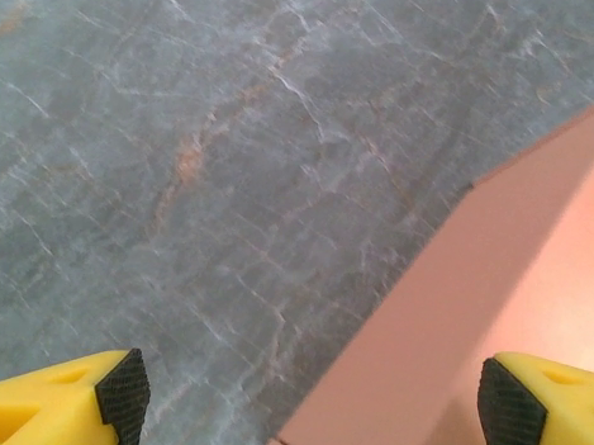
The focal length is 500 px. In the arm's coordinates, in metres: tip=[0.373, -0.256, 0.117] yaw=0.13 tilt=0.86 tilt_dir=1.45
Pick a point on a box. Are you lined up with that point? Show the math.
Box: at (559, 264)
Where the gripper would land if lowered straight down: (239, 381)
Error right in the picture: about 0.064 m
Error up in the picture: about 0.025 m
Picture right, in the arm's axes = (cos(yaw), sin(yaw)) = (cos(0.13), sin(0.13)) = (0.992, 0.130)
Picture up, in the arm's axes = (-sin(yaw), cos(yaw)) = (-0.130, 0.992)
Move = error right * picture right + error up * picture up = 0.064 * (0.992, 0.130) + 0.025 * (-0.130, 0.992) = (0.060, 0.033) m
Goal = tip + move = (0.373, -0.256) + (0.060, 0.033) = (0.433, -0.223) m
Distance to move = sqrt(0.060^2 + 0.033^2) = 0.068 m
Lined up (within 0.02 m)? 0.068 >= 0.02, so no
